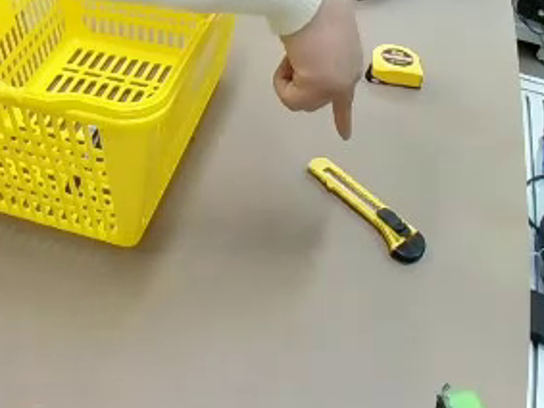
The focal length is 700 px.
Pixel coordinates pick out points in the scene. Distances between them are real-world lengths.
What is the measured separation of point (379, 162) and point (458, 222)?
0.102m

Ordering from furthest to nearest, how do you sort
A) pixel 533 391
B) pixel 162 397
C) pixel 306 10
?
pixel 533 391
pixel 162 397
pixel 306 10

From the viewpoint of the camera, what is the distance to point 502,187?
702mm

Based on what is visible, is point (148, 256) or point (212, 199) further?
point (212, 199)

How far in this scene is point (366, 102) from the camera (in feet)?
2.520

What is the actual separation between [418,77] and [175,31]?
28.2 centimetres

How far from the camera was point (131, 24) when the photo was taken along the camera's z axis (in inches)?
29.84

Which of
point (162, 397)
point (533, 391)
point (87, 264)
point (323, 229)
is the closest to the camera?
point (162, 397)

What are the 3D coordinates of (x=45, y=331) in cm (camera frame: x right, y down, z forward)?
(-18.0, 10.3, 52.8)

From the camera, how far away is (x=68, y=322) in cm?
53.6

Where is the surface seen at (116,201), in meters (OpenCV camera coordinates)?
(-0.119, -0.002, 0.524)

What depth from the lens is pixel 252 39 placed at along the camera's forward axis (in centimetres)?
82.8

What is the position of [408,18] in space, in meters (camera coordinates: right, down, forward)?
(0.186, -0.249, 0.905)

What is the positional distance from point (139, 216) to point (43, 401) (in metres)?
0.164

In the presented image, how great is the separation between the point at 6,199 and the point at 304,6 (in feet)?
0.995

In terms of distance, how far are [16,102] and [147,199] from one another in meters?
0.149

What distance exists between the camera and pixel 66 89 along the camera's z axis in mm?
724

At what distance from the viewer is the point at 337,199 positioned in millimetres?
663

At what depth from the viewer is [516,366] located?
21.92 inches

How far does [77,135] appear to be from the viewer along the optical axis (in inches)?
18.40

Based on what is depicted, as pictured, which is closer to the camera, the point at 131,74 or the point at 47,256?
the point at 47,256

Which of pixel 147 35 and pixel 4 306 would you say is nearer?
pixel 4 306

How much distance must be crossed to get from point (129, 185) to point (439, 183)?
0.332 metres
